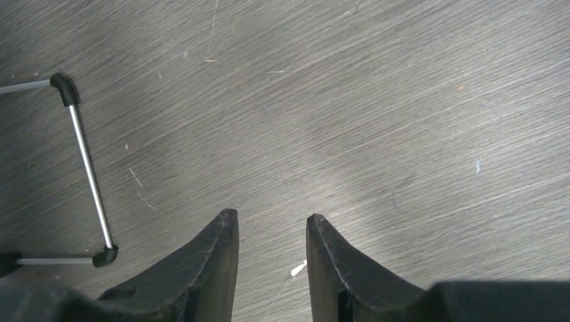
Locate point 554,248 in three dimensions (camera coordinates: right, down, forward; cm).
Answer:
(18.5, 6.0, 26.9)

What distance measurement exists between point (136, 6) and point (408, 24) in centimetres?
18.7

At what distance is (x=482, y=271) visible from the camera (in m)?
0.280

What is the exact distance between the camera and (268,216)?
0.979 feet

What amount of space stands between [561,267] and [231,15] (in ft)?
0.938

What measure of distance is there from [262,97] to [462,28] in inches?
5.34

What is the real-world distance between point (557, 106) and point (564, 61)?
27mm

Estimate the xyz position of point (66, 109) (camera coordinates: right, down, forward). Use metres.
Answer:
(-0.172, -0.041, 0.307)

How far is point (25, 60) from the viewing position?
30.4 cm

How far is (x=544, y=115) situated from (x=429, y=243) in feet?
0.366

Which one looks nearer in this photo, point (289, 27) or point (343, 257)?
point (343, 257)

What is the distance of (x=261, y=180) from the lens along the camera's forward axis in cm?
29.3

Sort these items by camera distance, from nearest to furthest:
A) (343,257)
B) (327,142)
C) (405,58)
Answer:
(343,257)
(405,58)
(327,142)

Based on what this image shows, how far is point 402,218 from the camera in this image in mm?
282

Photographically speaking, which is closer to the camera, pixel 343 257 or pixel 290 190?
pixel 343 257

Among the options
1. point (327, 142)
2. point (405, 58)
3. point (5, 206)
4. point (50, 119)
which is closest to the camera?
point (405, 58)

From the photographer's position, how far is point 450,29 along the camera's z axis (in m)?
0.250

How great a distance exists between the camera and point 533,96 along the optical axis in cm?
25.1

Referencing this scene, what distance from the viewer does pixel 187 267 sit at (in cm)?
9.0

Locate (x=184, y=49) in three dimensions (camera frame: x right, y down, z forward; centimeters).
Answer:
(-7.1, -7.9, 28.1)

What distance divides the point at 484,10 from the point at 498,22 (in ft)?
0.037

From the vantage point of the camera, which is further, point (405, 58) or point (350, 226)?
point (350, 226)

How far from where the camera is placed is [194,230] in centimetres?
31.2
